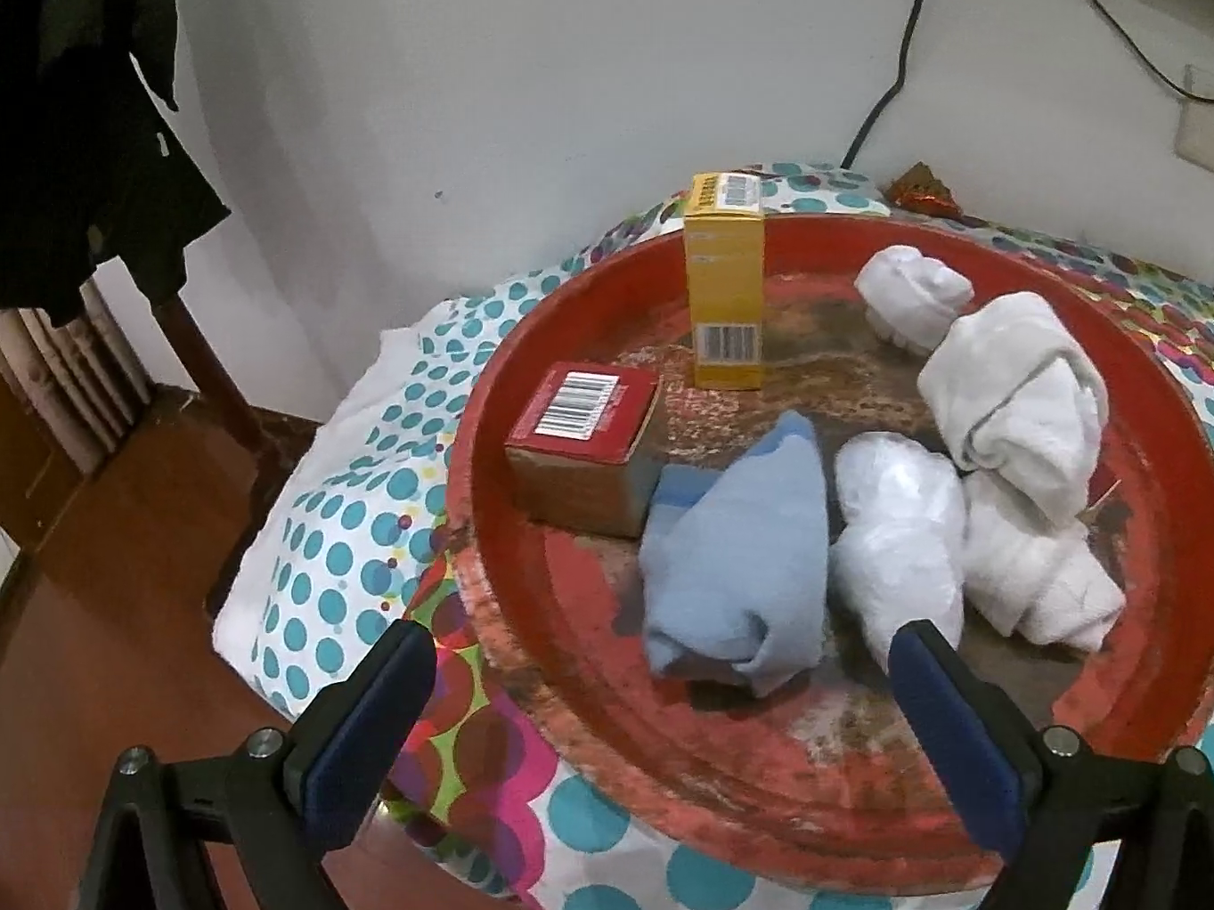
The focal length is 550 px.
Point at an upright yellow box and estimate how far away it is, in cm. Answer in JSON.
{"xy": [725, 280], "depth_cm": 20.7}
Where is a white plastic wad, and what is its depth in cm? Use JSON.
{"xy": [900, 540], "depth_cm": 14.2}
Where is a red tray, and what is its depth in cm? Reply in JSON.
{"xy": [873, 831], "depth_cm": 12.1}
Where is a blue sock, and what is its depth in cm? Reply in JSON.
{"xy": [740, 565], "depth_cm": 13.5}
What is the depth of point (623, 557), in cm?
19.4
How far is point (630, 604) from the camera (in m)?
0.182
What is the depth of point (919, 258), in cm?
23.2
